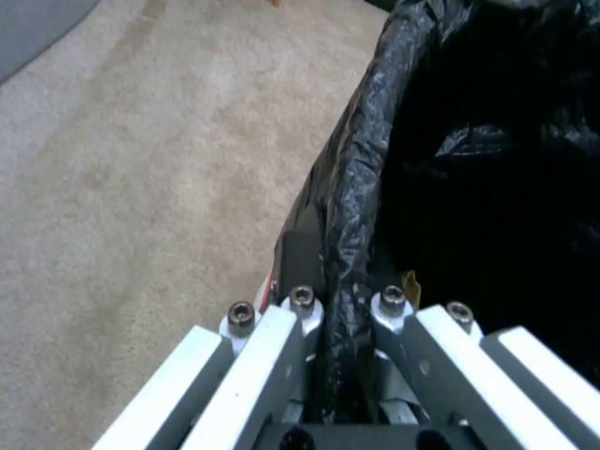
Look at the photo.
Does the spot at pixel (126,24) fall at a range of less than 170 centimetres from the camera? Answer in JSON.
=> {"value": true}
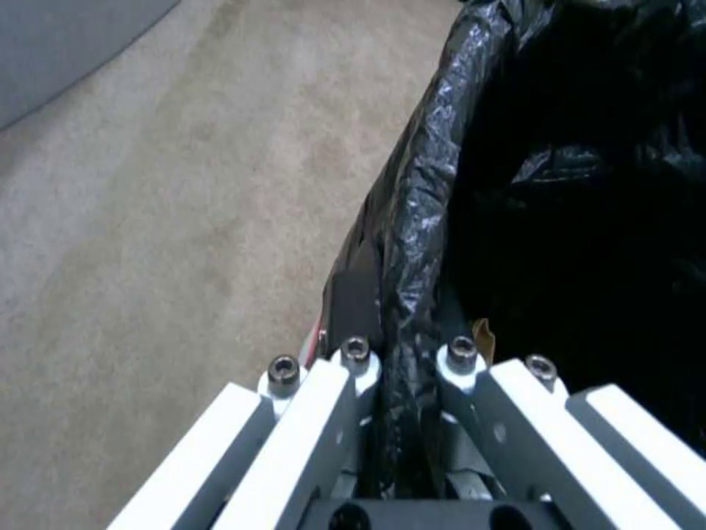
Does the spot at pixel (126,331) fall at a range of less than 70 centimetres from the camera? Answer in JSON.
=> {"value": true}
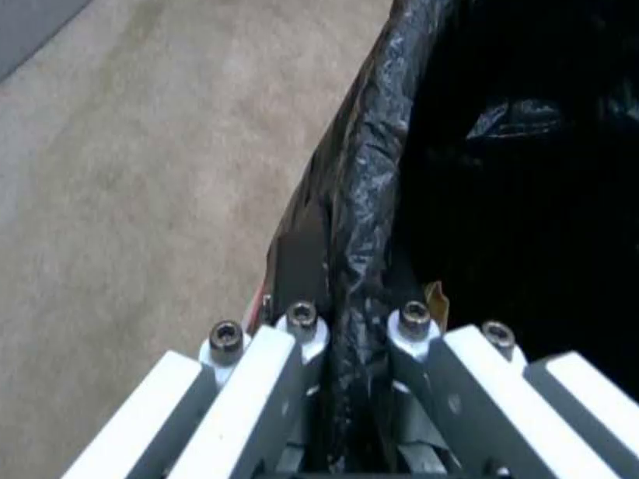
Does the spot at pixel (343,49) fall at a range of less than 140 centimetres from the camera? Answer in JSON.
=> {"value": true}
